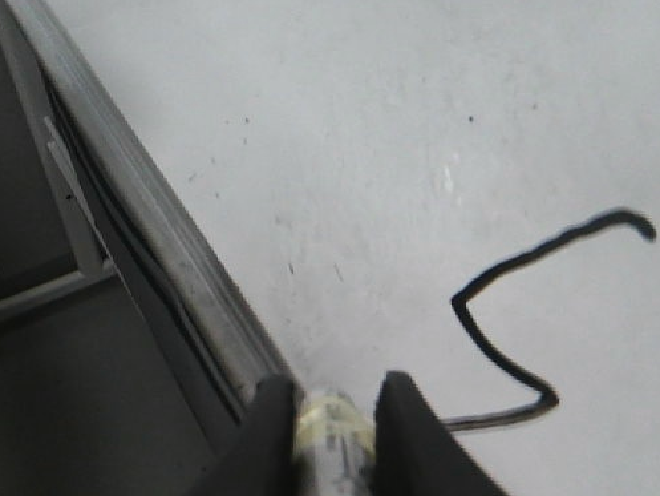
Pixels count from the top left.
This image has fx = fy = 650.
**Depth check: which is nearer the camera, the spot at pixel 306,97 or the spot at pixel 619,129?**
spot at pixel 619,129

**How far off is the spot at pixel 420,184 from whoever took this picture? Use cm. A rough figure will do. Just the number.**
20

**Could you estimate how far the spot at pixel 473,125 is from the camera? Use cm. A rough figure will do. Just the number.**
19

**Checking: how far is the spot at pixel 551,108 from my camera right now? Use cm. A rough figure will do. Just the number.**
18

